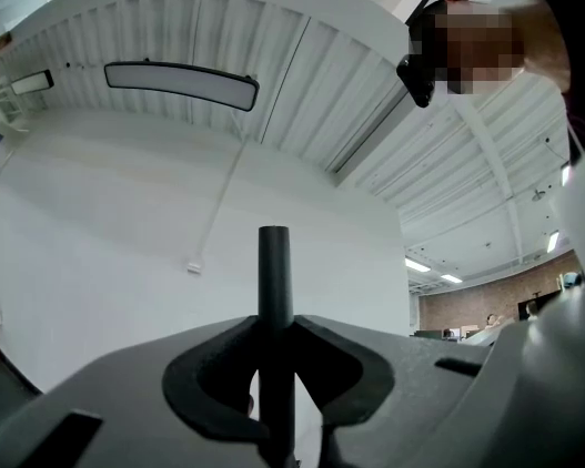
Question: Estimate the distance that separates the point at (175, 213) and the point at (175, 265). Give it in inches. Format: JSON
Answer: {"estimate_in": 14.1}

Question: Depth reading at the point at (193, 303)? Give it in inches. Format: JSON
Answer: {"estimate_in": 31.9}

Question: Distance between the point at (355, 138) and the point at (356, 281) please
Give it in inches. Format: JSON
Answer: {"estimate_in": 50.8}

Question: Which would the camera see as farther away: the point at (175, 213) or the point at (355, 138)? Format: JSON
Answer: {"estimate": "point at (355, 138)"}

